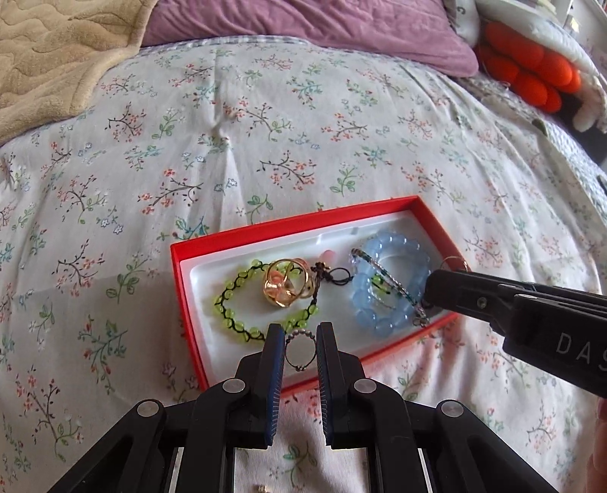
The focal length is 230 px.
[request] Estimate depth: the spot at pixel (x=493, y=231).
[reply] 270 mm
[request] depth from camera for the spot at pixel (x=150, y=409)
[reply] 61 mm
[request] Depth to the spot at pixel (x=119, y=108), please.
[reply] 266 mm
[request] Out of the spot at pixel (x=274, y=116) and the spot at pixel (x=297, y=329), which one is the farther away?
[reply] the spot at pixel (x=274, y=116)
